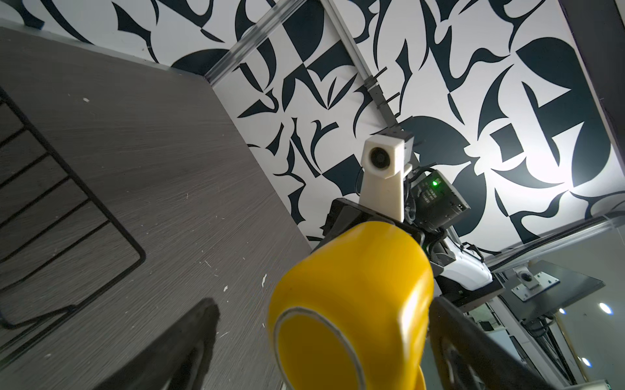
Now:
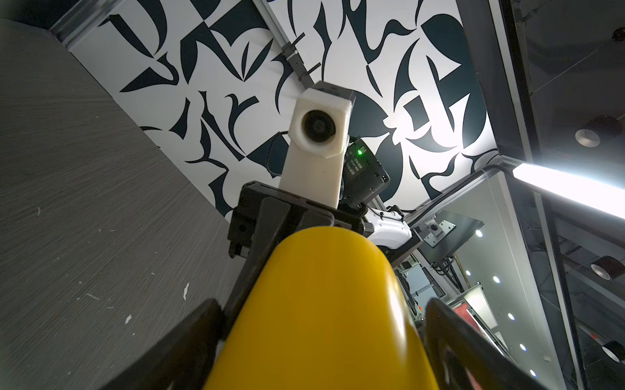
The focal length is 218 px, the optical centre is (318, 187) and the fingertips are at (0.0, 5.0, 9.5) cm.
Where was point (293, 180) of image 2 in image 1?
[368, 198]
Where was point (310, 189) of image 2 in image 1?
[380, 204]
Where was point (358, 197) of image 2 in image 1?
[434, 223]
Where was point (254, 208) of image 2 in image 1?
[337, 212]
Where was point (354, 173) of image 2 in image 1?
[429, 202]
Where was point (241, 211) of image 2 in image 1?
[331, 215]
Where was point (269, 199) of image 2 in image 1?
[348, 207]
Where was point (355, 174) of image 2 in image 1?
[430, 203]
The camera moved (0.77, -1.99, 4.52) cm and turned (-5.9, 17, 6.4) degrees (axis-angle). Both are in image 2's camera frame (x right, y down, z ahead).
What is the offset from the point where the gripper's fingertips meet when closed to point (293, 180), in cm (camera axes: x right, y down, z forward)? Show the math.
Same point in image 1: (368, 198)
Lens distortion: small
Without the rotation = (368, 198) rotated by (5.9, -17, -6.4) degrees = (302, 173)
Shift in x = 302 - 293 = 9 px, too small to triangulate
Depth by eye: about 15.7 cm
Right of the camera = (x - centre x) * depth / focal length = (293 - 318) * 15.7 / 218 = -1.8 cm
Down from the camera = (y - centre y) * depth / focal length = (180 - 187) * 15.7 / 218 = -0.5 cm
Offset = (right, down, depth) - fingertips = (-1.8, -0.5, 15.7) - (0.0, 5.0, 9.5) = (-1.8, -5.5, 6.2) cm
If I closed now, would that point be between the fingertips? no
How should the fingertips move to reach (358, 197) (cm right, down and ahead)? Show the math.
Same point in image 1: (434, 223)
Lens distortion: small, but non-square pixels can throw off triangulation
Depth by eye: about 23.4 cm
Right of the camera = (x - centre x) * depth / focal length = (358 - 318) * 23.4 / 218 = 4.3 cm
Down from the camera = (y - centre y) * depth / focal length = (197 - 187) * 23.4 / 218 = 1.1 cm
Offset = (right, down, depth) - fingertips = (4.3, 1.1, 23.4) - (0.0, 5.0, 9.5) = (4.3, -3.9, 13.9) cm
If I closed now, would that point be between the fingertips? no
